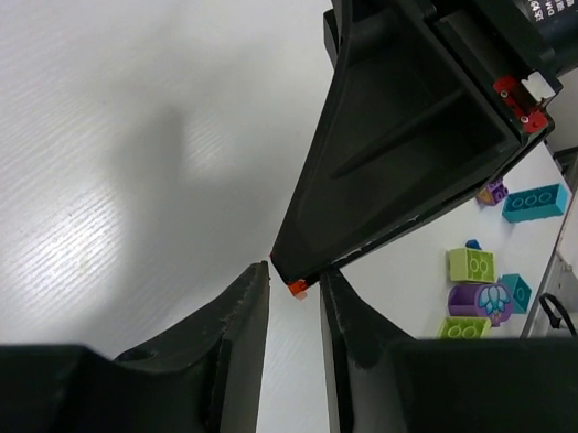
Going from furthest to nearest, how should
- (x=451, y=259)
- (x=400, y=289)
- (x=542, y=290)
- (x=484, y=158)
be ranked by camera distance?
(x=542, y=290), (x=451, y=259), (x=400, y=289), (x=484, y=158)

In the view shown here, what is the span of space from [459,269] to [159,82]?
0.314 m

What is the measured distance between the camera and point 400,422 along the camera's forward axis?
0.125 feet

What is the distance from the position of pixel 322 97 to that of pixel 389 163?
25.0cm

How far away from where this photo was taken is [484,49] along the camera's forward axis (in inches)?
5.08

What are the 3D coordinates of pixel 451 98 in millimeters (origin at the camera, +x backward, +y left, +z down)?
(-129, -49, -36)

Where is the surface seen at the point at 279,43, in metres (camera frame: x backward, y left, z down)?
(-0.357, 0.007, -0.143)

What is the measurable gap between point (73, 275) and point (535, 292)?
1.638 feet

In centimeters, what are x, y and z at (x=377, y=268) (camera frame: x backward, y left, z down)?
(-37.5, -7.8, 4.5)

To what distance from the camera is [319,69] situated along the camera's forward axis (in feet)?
1.235

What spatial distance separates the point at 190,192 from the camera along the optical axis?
29.3cm

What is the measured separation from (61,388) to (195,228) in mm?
257

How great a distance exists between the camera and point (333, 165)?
0.463 feet

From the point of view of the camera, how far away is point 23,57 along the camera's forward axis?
0.253m

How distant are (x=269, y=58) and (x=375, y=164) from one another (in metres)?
0.241

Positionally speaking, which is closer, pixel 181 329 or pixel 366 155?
pixel 181 329

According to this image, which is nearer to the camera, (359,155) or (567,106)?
(359,155)

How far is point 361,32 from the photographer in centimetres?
14.0

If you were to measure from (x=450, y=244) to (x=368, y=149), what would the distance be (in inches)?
13.04

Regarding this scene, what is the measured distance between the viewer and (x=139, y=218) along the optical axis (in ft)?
0.893

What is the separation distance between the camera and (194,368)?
0.213ft

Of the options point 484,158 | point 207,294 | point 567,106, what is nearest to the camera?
point 484,158

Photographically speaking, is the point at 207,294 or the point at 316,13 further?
the point at 316,13
